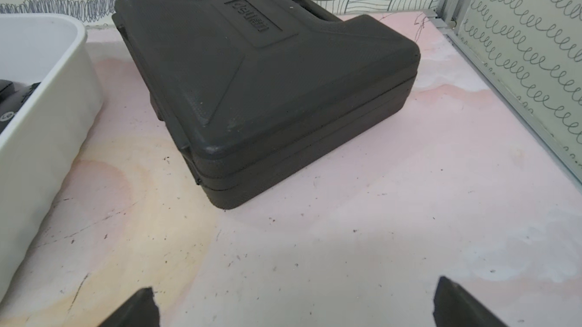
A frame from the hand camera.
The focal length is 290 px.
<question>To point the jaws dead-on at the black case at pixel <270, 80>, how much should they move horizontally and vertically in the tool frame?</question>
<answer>17 millimetres to the left, 33 millimetres up</answer>
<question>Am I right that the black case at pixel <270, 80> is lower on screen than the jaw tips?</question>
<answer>no</answer>
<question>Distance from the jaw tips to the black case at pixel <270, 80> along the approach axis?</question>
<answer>122 millimetres</answer>
